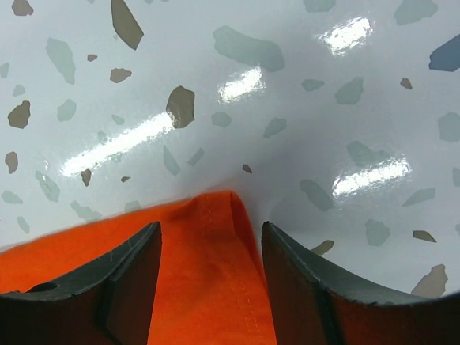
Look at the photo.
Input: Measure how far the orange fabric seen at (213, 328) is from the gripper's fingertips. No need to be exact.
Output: 3 in
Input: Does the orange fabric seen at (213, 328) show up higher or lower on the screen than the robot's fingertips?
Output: lower
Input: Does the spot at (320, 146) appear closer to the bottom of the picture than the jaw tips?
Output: no
